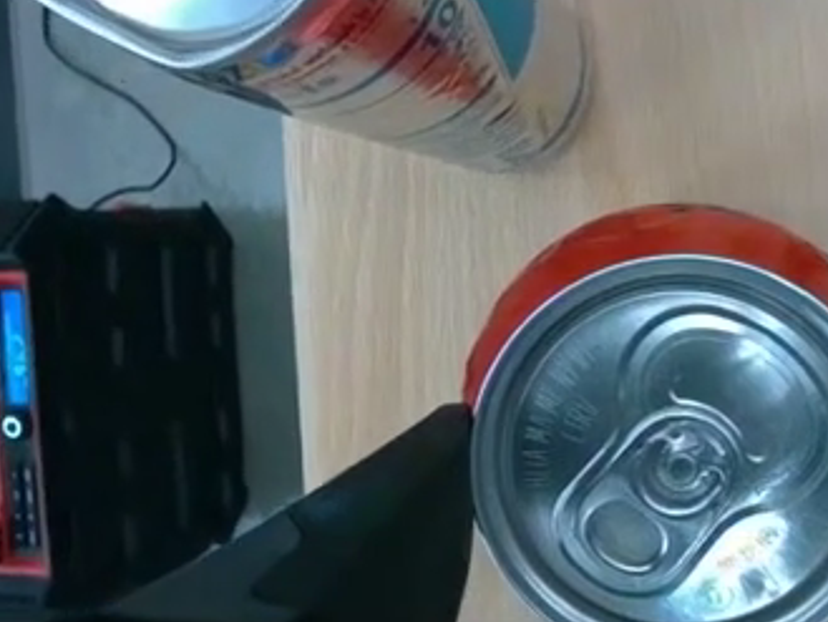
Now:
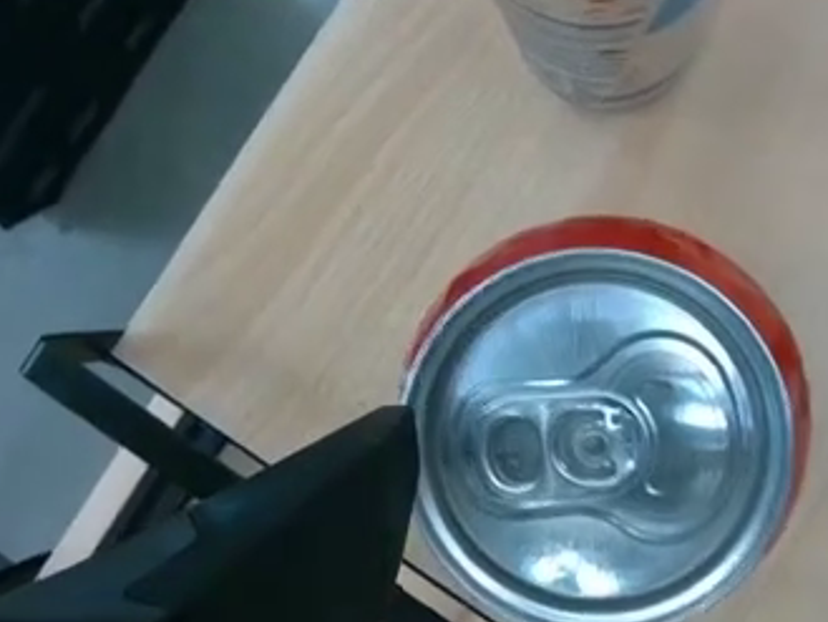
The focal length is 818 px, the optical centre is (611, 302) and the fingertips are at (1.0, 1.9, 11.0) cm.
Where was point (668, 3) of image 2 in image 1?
[504, 46]
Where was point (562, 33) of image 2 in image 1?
[447, 132]
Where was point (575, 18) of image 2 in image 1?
[444, 114]
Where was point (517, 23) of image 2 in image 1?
[418, 148]
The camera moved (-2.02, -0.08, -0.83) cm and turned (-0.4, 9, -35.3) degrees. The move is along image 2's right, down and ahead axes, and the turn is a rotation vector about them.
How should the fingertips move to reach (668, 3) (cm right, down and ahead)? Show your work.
Same point in image 1: (504, 46)
Lens distortion: small
With the camera's turn undone = (504, 46) rotated by (0.4, -9, 35.3) degrees = (553, -18)
Parallax in x = 553 − 668 = -115 px
Pixels from centre = 553 − 611 = -58 px
Depth = (focal length × move right − pixels from centre × move ahead) ÷ parallax = (818 × (-2.02) − (-58) × (-0.83)) ÷ (-115) = (-1652.36 − 48.14) ÷ (-115) = -1700.5 ÷ (-115) = 14.8 cm
Right of the camera = (x − centre x) × depth ÷ focal length = (668 − 611) × 14.8 ÷ 818 = 1.0 cm
Down from the camera = (y − centre y) × depth ÷ focal length = (3 − 302) × 14.8 ÷ 818 = -5.4 cm
From the fingertips = (right, down, depth) − fingertips = (1.0, -5.4, 14.8) − (1.0, 1.9, 11.0) = (0.0, -7.3, 3.8) cm
Between the fingers? no
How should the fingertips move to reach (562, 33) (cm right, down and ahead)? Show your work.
Same point in image 1: (447, 132)
Lens distortion: small
With the camera's turn undone = (447, 132) rotated by (0.4, -9, 35.3) degrees = (453, 16)
Parallax in x = 453 − 562 = -109 px
Pixels from centre = 453 − 611 = -158 px
Depth = (focal length × move right − pixels from centre × move ahead) ÷ parallax = (818 × (-2.02) − (-158) × (-0.83)) ÷ (-109) = (-1652.36 − 131.14) ÷ (-109) = -1783.5 ÷ (-109) = 16.4 cm
Right of the camera = (x − centre x) × depth ÷ focal length = (562 − 611) × 16.4 ÷ 818 = -1.0 cm
Down from the camera = (y − centre y) × depth ÷ focal length = (33 − 302) × 16.4 ÷ 818 = -5.4 cm
From the fingertips = (right, down, depth) − fingertips = (-1.0, -5.4, 16.4) − (1.0, 1.9, 11.0) = (-2.0, -7.3, 5.4) cm
Between the fingers? no
